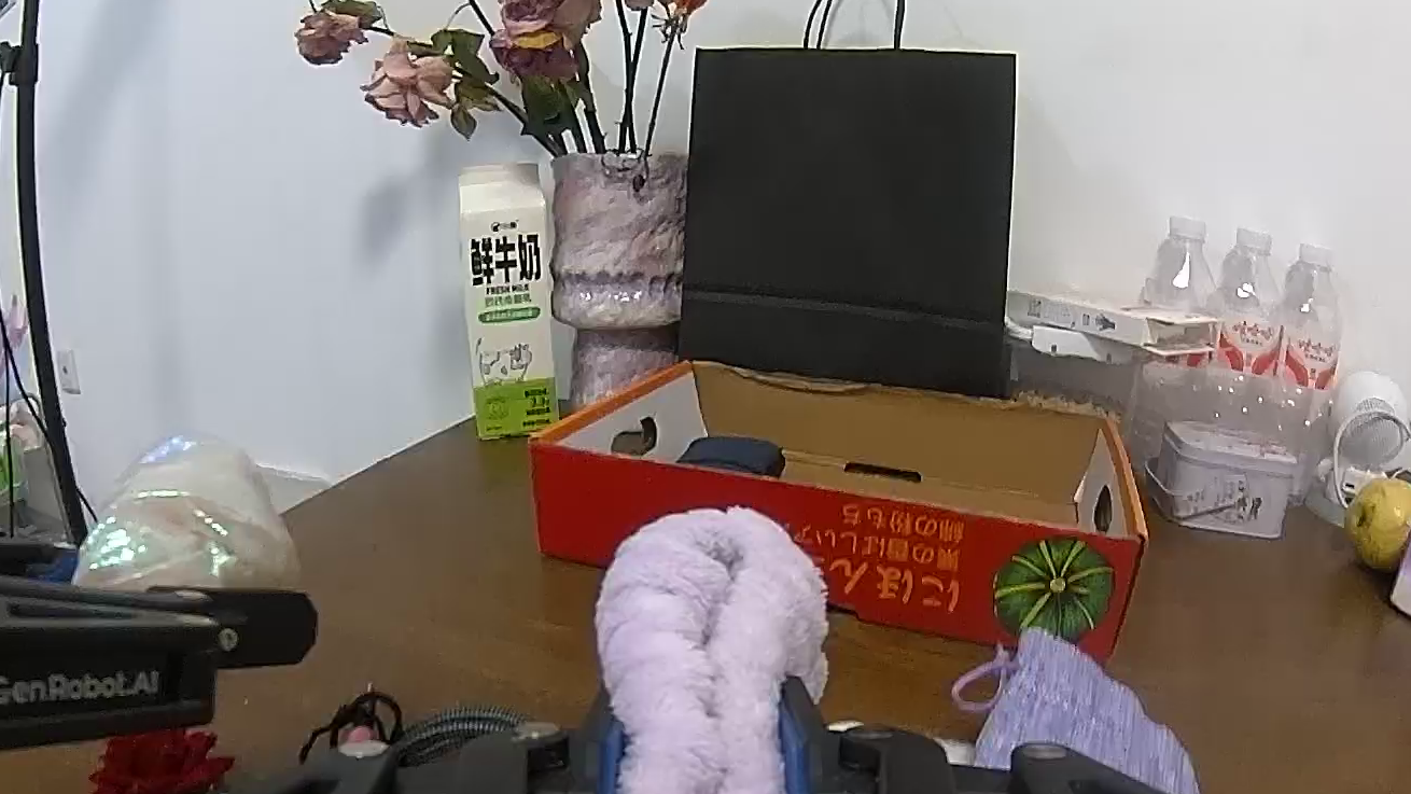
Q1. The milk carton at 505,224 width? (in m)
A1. 0.070 metres

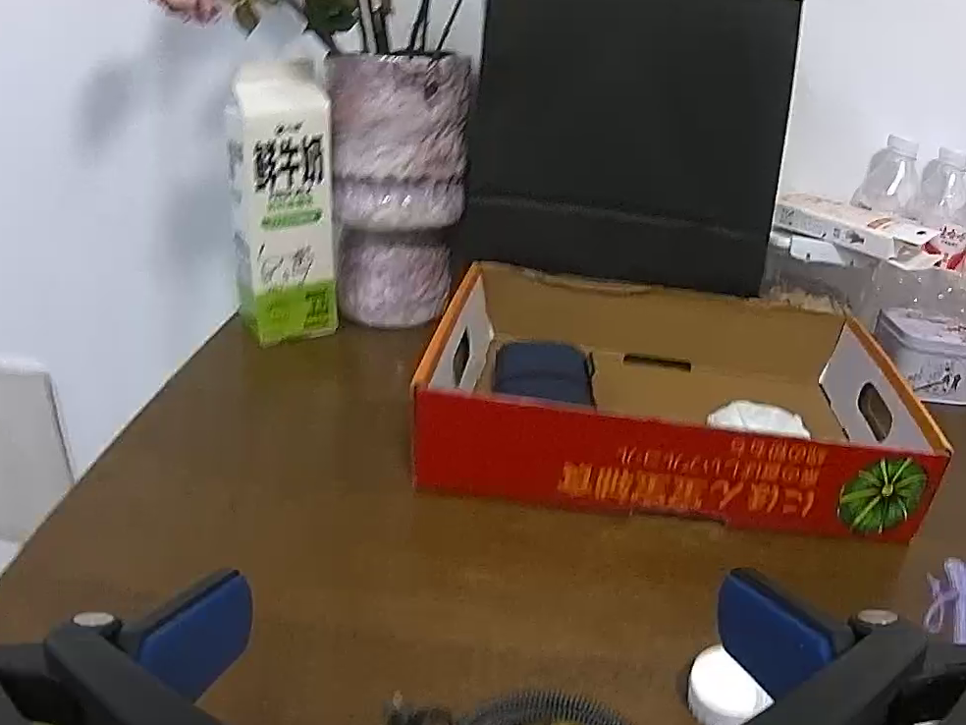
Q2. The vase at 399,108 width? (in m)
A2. 0.108 metres

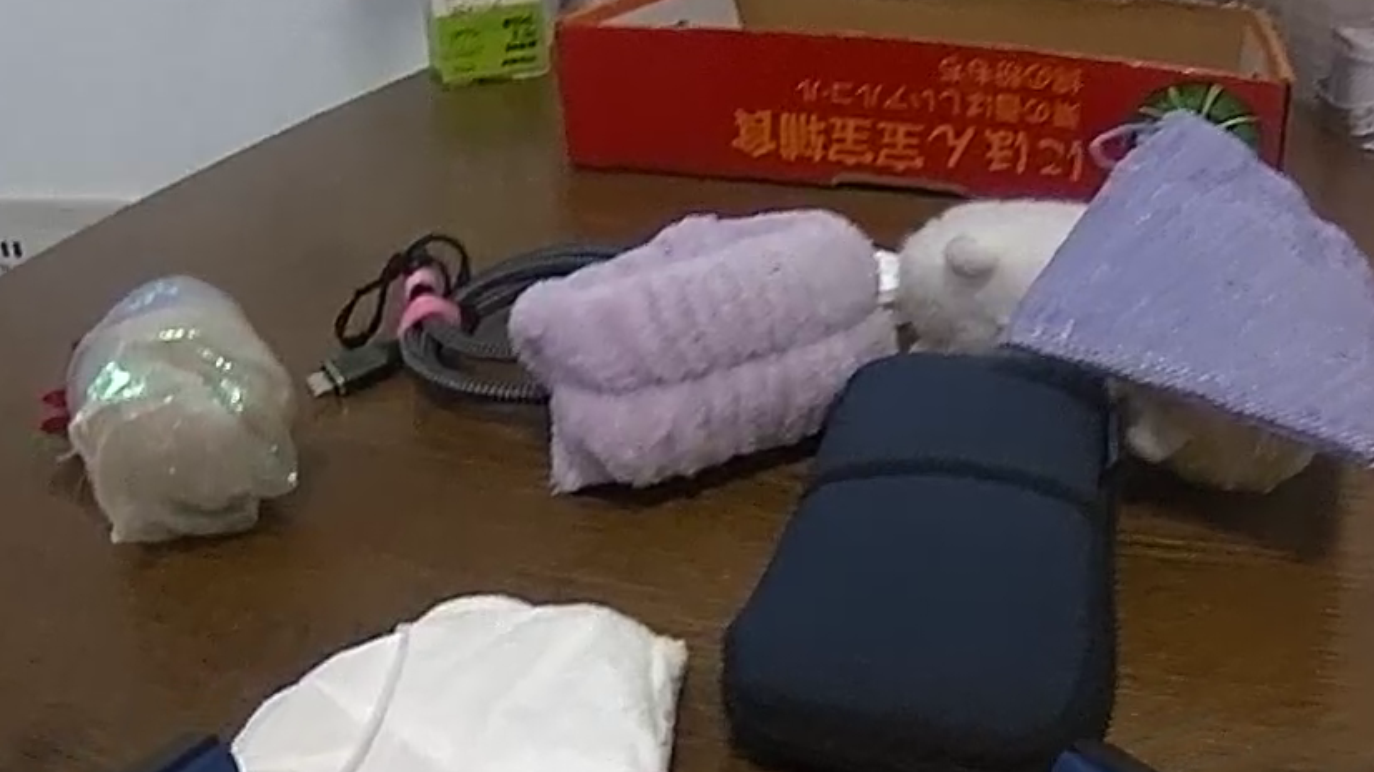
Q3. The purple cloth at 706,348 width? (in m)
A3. 0.088 metres

